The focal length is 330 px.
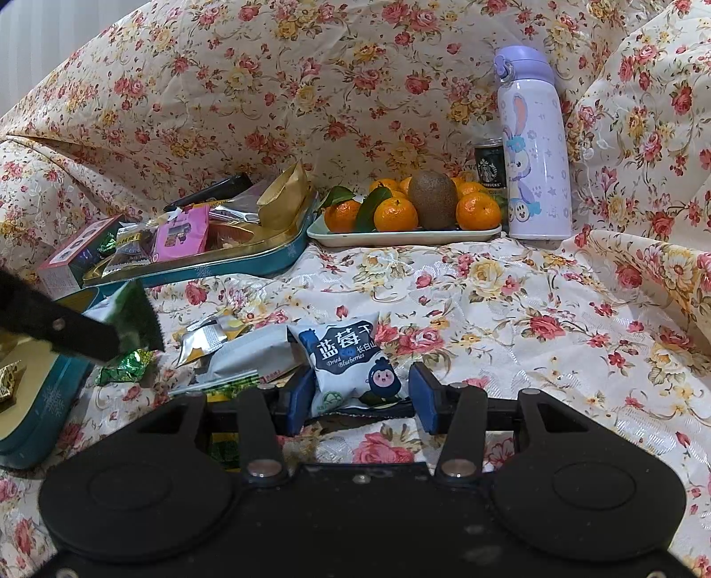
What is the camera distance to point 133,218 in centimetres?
44.2

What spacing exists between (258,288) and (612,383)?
9.85 inches

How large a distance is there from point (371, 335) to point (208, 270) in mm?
198

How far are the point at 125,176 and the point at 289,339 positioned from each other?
485 millimetres

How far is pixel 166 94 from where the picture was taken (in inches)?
12.59

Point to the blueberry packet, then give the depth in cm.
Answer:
(347,360), 13.8 cm

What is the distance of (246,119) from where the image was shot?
36.0 cm

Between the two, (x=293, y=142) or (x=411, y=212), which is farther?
(x=293, y=142)

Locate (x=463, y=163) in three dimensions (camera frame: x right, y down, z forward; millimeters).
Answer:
(122, -158, 373)

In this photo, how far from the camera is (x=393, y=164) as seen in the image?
1.294 feet

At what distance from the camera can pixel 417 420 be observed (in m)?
0.136

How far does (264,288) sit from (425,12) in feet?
1.064

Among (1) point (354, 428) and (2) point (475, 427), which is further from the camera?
(1) point (354, 428)

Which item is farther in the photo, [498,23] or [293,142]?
[293,142]

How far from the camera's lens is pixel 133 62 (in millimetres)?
287

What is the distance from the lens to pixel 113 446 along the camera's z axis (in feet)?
0.164

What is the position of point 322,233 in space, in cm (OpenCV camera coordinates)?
(-4.1, -5.8, 32.3)

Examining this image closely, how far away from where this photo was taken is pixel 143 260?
0.294 m
